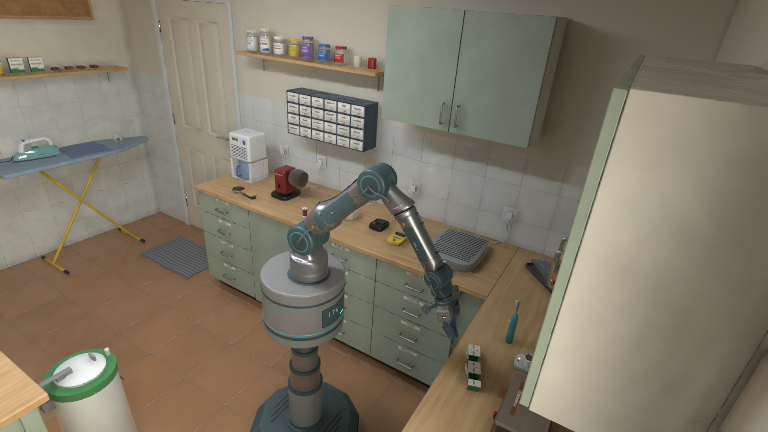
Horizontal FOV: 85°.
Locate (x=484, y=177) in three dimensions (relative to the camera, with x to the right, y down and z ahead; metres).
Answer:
(0.572, -0.219, 2.405)

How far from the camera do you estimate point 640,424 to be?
0.65 metres

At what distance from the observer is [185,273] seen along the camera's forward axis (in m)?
3.42

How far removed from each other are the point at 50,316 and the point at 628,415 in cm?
349.6

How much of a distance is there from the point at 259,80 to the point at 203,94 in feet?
2.18

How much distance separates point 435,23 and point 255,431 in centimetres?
213.0

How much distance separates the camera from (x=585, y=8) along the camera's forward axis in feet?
6.16

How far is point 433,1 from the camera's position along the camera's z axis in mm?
2205

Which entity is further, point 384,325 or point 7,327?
point 7,327

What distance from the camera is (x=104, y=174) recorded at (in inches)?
148.89

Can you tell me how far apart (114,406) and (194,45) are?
2567mm

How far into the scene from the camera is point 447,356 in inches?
90.16

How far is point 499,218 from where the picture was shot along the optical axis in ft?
8.02

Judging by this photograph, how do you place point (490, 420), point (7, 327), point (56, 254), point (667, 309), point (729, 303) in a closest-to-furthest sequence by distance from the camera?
point (729, 303) < point (667, 309) < point (490, 420) < point (7, 327) < point (56, 254)

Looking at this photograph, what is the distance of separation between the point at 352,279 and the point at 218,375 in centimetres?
100.6

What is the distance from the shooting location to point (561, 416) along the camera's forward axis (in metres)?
0.72

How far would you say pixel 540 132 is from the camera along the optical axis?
7.041ft

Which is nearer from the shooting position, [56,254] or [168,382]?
[168,382]

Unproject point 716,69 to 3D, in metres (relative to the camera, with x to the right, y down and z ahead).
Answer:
(0.667, -0.294, 0.847)

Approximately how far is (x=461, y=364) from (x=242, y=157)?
6.890 feet

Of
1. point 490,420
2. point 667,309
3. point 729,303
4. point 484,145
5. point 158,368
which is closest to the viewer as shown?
point 729,303

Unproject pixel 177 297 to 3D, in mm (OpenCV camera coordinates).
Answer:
(-1545, 610, 3160)

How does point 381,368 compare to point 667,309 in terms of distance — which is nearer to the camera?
point 667,309
